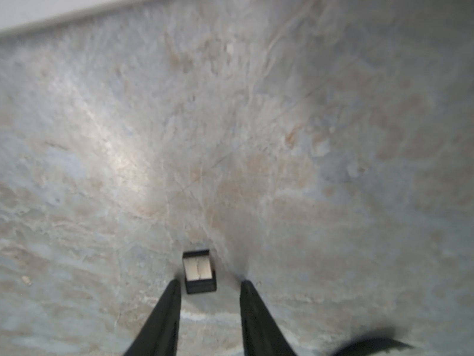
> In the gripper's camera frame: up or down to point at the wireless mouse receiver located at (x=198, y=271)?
up
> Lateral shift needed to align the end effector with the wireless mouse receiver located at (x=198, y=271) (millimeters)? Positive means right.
-7
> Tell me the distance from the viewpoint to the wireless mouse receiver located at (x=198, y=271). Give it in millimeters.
91
